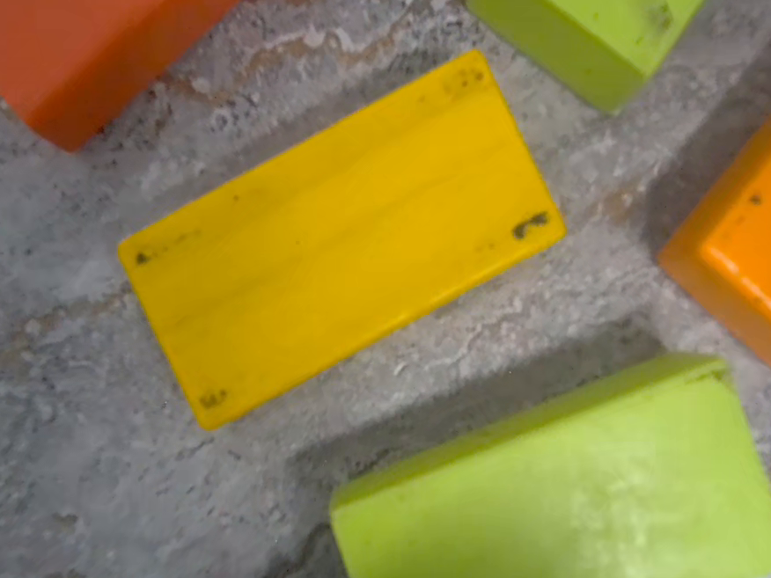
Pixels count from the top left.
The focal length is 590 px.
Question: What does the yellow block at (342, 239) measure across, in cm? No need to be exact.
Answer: 3 cm or so.

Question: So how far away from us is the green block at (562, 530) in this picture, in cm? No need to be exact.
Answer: Around 8 cm.

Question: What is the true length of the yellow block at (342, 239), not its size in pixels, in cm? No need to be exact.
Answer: That's around 6 cm.

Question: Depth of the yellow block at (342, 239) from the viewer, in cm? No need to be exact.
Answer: Looks like 8 cm.

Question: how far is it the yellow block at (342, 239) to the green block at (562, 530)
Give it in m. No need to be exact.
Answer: I get 0.05 m.

